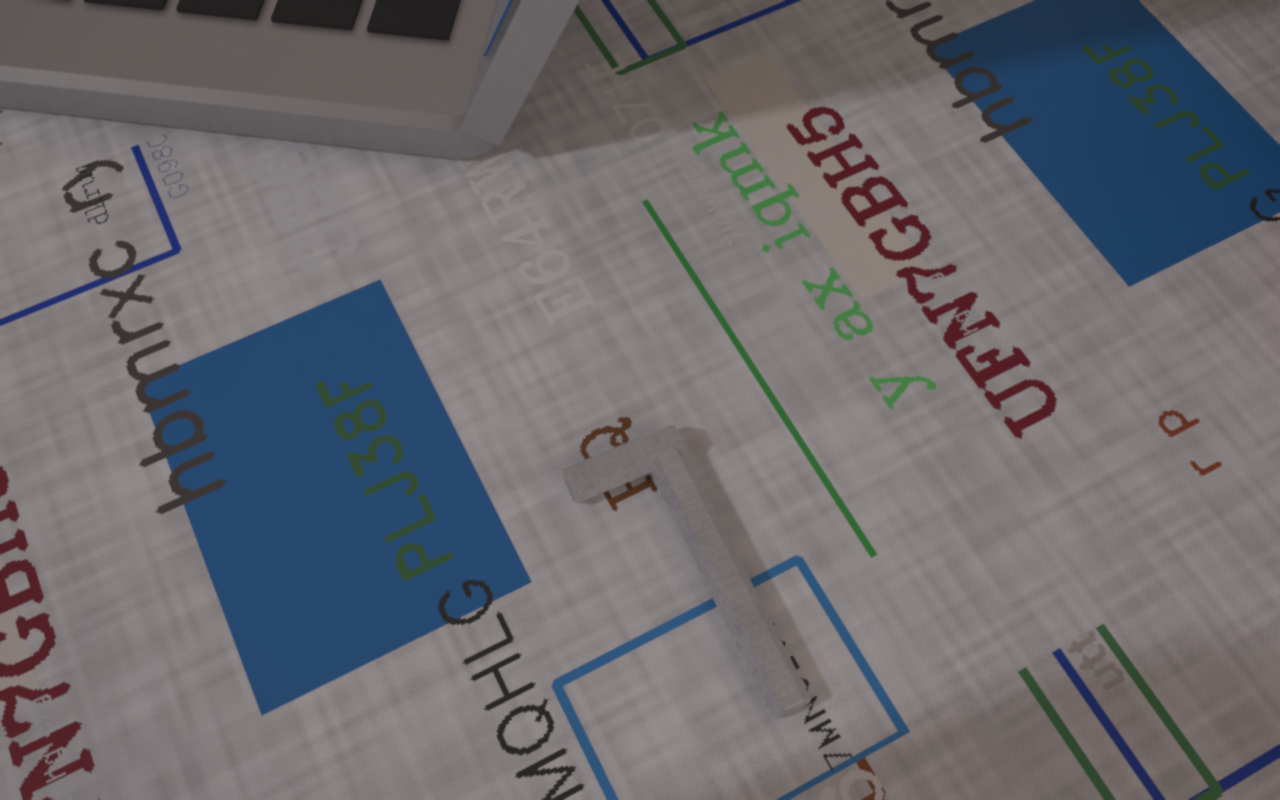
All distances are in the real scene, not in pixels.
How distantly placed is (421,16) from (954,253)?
0.362ft

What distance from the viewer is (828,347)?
209 millimetres

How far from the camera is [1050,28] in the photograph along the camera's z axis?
24.2 cm

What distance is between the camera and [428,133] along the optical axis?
221 mm

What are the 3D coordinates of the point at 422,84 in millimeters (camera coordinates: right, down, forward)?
(-41, -59, 222)

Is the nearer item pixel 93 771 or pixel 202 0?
pixel 93 771

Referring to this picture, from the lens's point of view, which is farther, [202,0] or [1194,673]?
[202,0]

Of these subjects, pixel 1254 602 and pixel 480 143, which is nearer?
pixel 1254 602

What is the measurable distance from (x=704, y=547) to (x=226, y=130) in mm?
125

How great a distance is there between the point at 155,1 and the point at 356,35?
0.134 feet

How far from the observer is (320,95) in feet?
0.726

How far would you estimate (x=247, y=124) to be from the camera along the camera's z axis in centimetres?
22.7

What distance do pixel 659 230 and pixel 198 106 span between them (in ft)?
0.296

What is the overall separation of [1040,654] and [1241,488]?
46 mm

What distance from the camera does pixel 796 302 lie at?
213 millimetres

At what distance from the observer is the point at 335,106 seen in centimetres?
22.1

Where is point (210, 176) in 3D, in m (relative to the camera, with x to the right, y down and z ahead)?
(-0.082, -0.043, 0.228)

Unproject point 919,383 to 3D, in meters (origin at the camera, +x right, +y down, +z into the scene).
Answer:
(0.048, -0.003, 0.206)

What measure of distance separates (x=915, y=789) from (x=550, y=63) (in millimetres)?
152

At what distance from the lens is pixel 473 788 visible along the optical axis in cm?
17.6

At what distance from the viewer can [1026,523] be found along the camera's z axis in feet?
0.635
